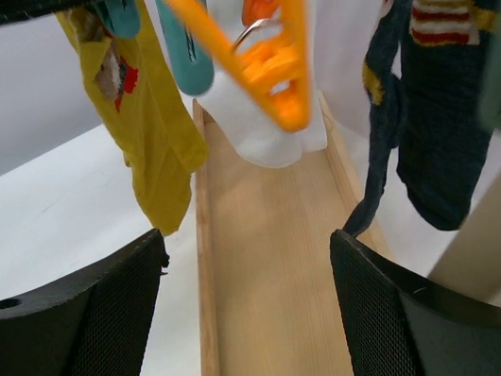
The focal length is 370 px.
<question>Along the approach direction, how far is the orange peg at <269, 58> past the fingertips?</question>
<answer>About 1.5 cm along the axis.</answer>
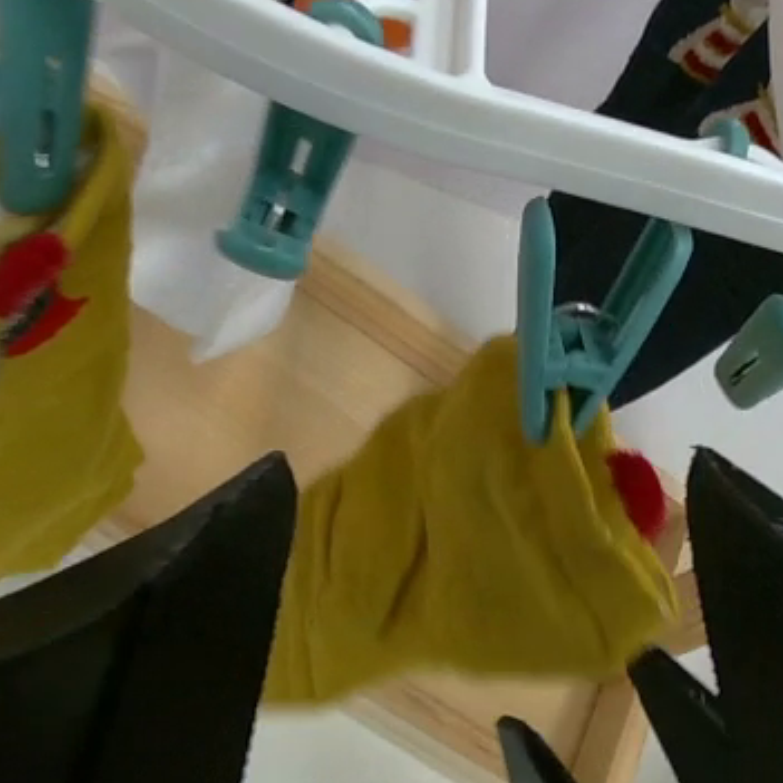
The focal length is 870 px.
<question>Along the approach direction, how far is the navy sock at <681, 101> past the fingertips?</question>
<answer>About 21.9 cm along the axis.</answer>
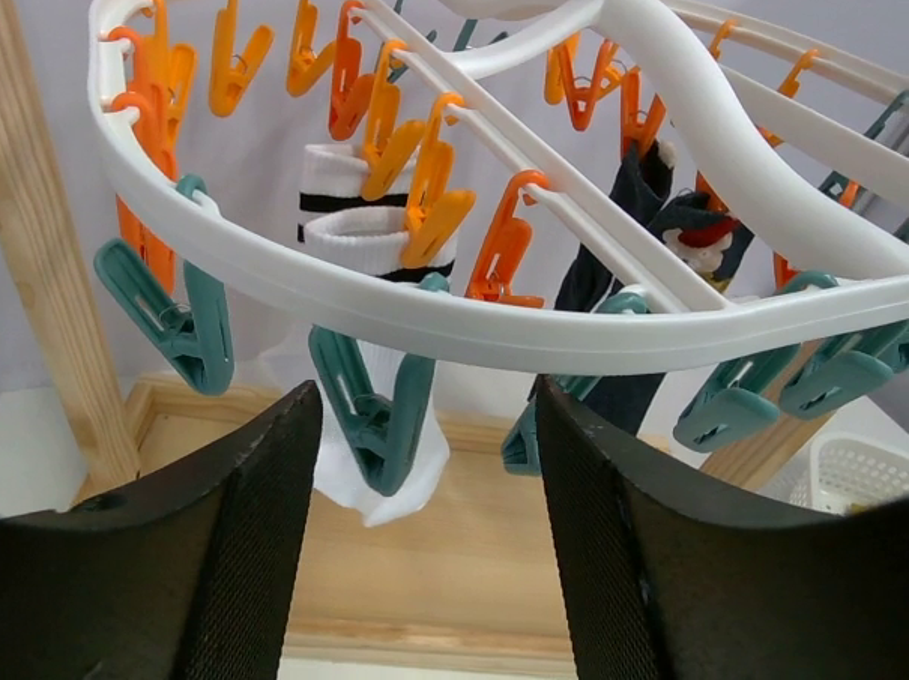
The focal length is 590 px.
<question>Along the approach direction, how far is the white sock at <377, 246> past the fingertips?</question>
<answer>About 11.2 cm along the axis.</answer>
